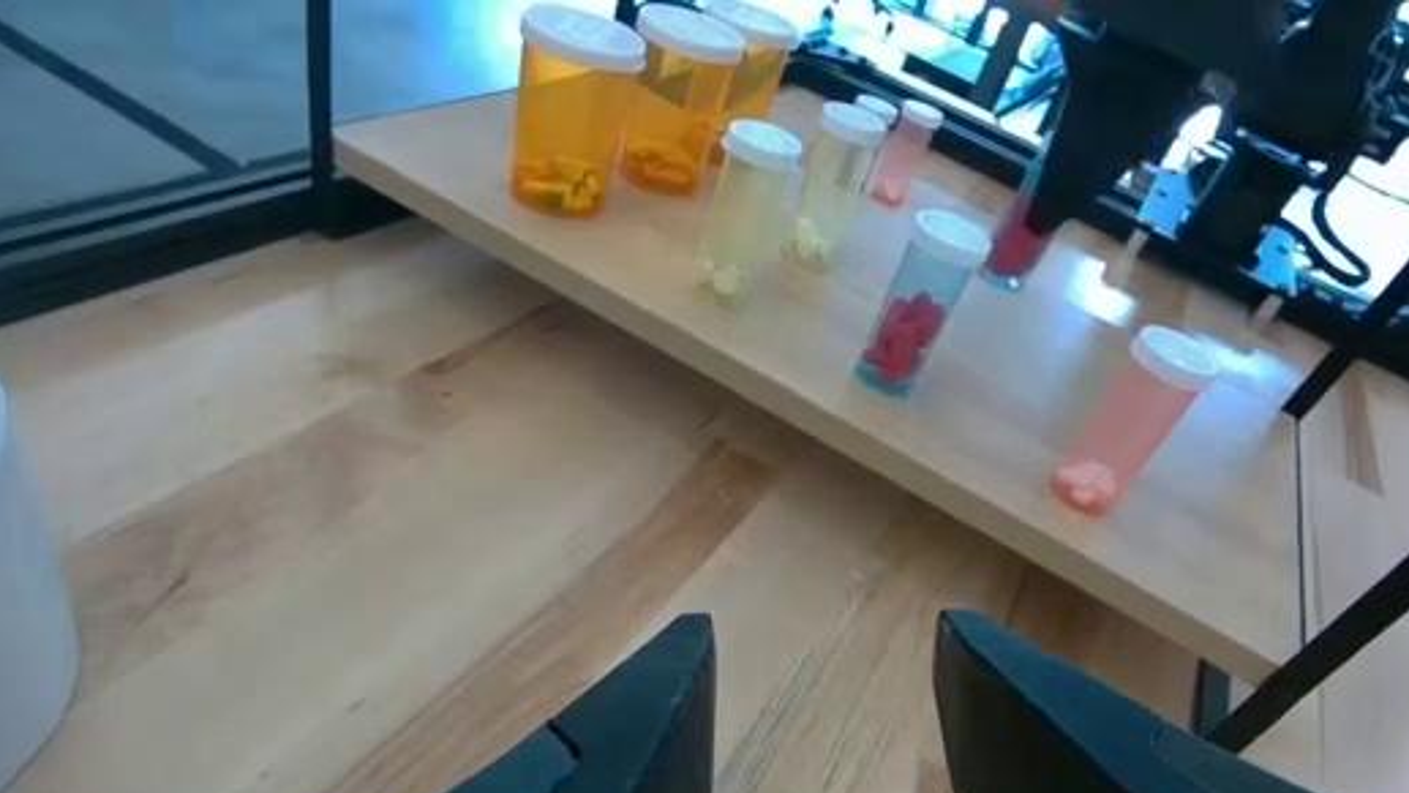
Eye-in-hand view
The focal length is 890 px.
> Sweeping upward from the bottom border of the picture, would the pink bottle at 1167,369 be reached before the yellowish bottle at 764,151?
yes
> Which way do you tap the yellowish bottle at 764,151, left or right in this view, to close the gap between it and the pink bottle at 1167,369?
right
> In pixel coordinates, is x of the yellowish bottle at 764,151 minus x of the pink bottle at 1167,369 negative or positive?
negative
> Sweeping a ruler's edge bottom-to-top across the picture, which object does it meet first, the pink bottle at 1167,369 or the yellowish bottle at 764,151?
the pink bottle
